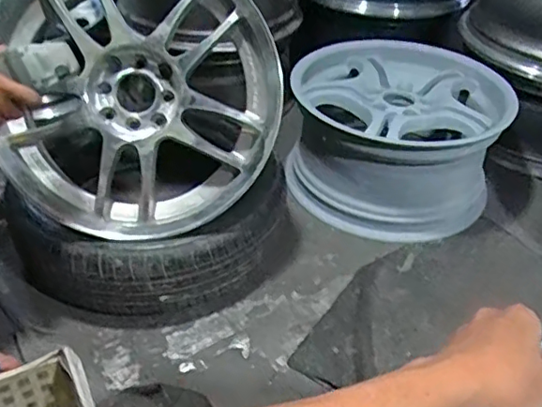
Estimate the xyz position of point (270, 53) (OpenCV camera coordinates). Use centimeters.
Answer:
(-0.1, -24.8, 96.2)

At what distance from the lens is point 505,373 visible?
1.130ft

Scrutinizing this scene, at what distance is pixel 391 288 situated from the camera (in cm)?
107.3

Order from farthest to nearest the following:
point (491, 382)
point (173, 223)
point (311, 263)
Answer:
1. point (311, 263)
2. point (173, 223)
3. point (491, 382)

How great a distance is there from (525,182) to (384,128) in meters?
0.483

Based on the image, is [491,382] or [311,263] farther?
[311,263]

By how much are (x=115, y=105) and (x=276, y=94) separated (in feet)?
0.872

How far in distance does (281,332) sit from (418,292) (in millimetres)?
274

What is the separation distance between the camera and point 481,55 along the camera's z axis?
1422 mm

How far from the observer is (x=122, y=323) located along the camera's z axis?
0.998 m

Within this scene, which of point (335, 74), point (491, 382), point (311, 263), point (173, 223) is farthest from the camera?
point (335, 74)

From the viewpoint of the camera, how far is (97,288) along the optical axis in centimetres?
96.0

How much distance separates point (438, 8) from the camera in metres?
1.551

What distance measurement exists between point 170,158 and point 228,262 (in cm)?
19.9

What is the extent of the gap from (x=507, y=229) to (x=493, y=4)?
0.534 metres

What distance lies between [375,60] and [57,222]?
0.783 meters

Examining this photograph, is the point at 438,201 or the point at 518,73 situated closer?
the point at 438,201

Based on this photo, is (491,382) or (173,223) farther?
(173,223)

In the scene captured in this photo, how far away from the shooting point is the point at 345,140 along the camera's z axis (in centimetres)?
112.8

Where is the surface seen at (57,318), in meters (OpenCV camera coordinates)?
(-0.361, 0.194, 0.981)

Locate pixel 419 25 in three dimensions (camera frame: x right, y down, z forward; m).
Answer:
(0.406, -0.486, 1.584)

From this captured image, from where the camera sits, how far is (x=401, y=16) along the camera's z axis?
5.072ft

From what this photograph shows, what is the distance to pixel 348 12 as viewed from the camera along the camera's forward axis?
1.545 m
